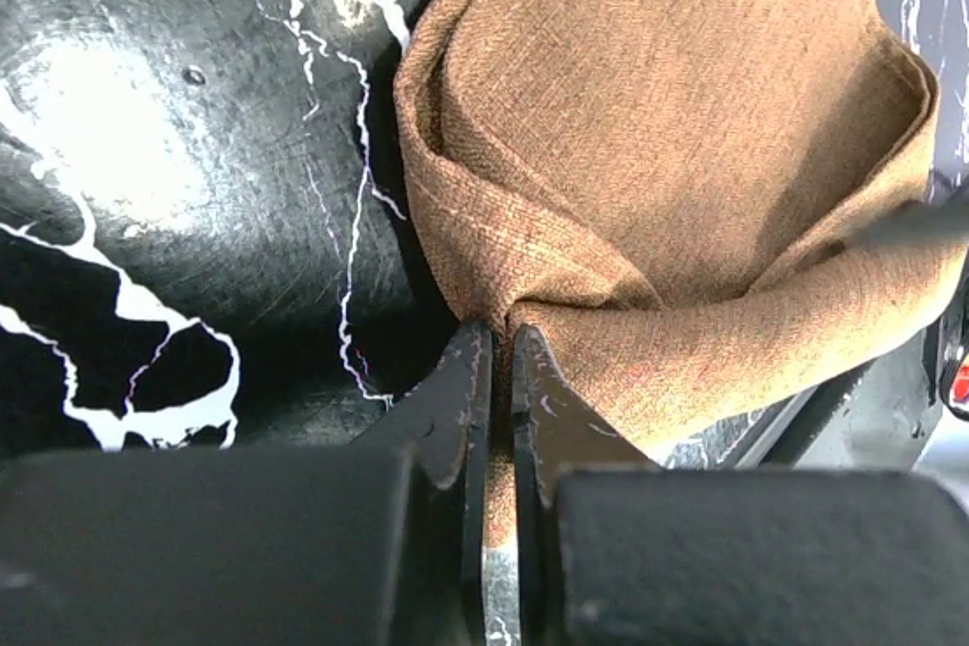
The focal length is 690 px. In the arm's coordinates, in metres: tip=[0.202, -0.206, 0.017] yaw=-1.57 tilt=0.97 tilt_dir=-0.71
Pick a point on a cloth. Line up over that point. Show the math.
Cloth: at (660, 95)
Where the gripper would land: (508, 339)
Error right in the image ≈ 0.061 m
Error up in the image ≈ 0.054 m
Image right, in the arm's axes = (cos(yaw), sin(yaw)) = (cos(-1.57), sin(-1.57)) = (0.001, -1.000)
Image up, in the arm's axes = (-sin(yaw), cos(yaw)) = (1.000, 0.001)
Move = error right × image right + error up × image up = 0.061 × (0.001, -1.000) + 0.054 × (1.000, 0.001) = (0.054, -0.061) m
Target = tip + move = (0.202, -0.206) + (0.054, -0.061) = (0.256, -0.267) m
Distance to move = √(0.054² + (-0.061)²) = 0.081 m
Lined up already (within 0.02 m)? 0.081 ≥ 0.02, so no
